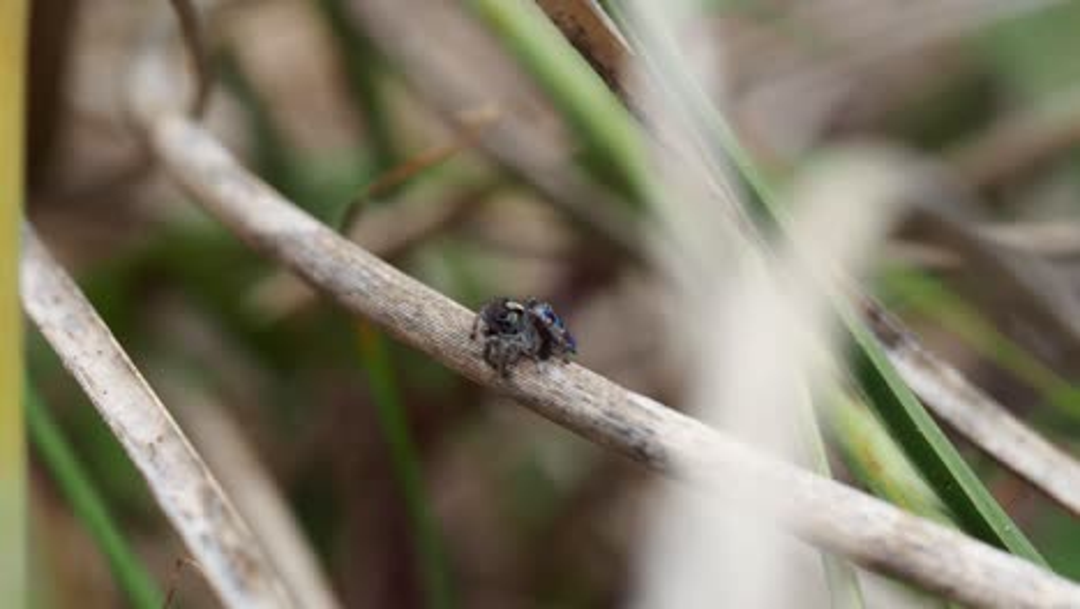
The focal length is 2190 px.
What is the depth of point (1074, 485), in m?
0.108
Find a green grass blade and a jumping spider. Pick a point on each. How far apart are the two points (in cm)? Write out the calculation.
Green grass blade: pixel (931, 448), depth ~ 9.4 cm
Jumping spider: pixel (520, 333), depth ~ 9.7 cm
Offset across the image ~ 1.8 cm
Depth offset = 9.7 - 9.4 = 0.3 cm
Straight-line distance = sqrt(offset across the image**2 + depth offset**2) = sqrt(1.8**2 + 0.3**2) = 1.8 cm
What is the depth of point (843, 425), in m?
0.097
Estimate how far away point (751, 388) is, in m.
0.115
